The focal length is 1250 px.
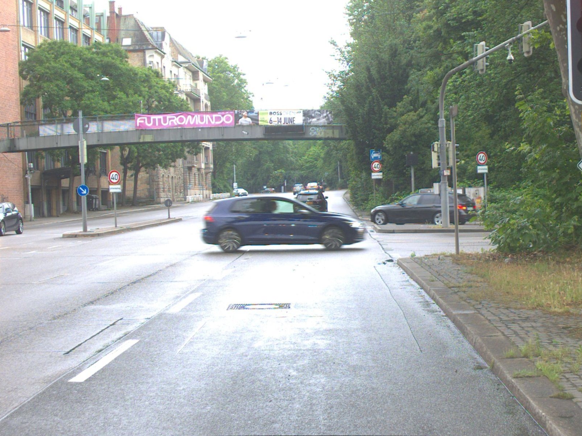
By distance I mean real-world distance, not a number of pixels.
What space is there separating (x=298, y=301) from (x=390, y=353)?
222 inches

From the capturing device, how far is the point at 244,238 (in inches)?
1251

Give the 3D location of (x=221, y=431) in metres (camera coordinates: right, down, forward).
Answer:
(-0.44, 1.34, 7.85)

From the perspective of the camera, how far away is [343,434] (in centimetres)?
781

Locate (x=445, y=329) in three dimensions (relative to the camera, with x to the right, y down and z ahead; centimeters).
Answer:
(167, 120, 1350)

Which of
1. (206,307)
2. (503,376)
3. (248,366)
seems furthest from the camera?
(206,307)

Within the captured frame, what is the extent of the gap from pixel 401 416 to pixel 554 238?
1455cm

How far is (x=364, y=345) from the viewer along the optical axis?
12207mm

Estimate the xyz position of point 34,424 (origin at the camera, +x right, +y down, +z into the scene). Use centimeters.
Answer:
(-168, 135, 818)

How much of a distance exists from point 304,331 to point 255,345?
4.48 feet

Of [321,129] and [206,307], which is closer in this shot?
[206,307]

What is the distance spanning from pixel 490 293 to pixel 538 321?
2.79 m

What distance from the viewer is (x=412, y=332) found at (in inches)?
519

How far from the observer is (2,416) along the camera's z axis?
842cm

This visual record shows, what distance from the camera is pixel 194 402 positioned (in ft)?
29.5

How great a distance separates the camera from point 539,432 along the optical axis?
25.4 ft

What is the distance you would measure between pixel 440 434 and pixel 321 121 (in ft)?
226

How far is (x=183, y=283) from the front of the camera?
21.0 m

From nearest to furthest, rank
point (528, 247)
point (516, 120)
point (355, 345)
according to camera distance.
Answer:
point (355, 345) → point (528, 247) → point (516, 120)

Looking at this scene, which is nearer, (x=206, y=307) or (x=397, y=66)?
(x=206, y=307)

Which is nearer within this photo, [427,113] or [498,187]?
[498,187]

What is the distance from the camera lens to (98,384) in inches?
387

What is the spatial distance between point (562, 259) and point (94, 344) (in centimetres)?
1237
